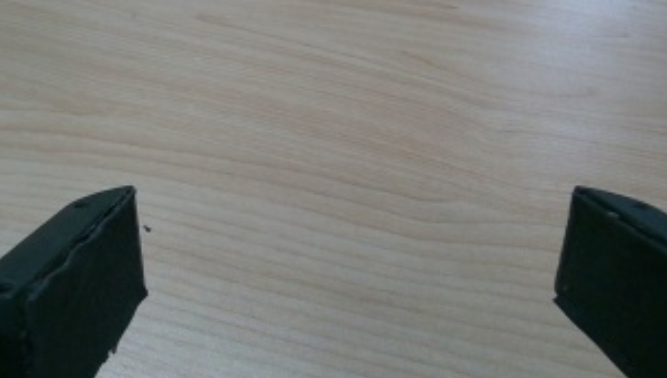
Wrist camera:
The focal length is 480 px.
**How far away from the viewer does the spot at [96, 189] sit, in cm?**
18.0

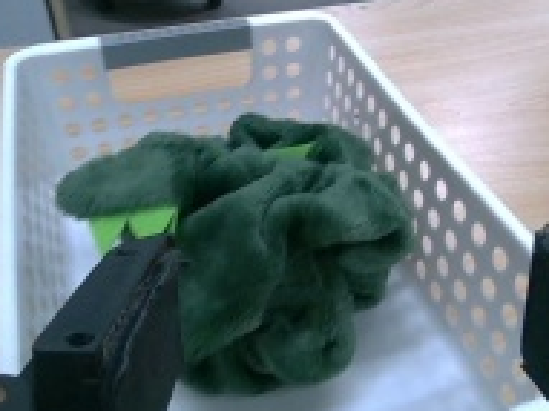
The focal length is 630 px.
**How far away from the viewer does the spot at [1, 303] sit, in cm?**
19.1

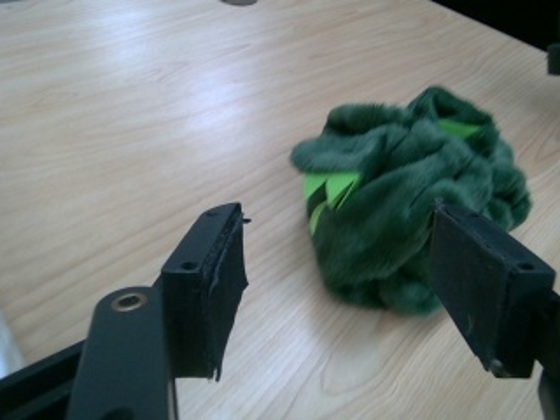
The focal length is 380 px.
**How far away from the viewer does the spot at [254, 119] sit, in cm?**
30.3

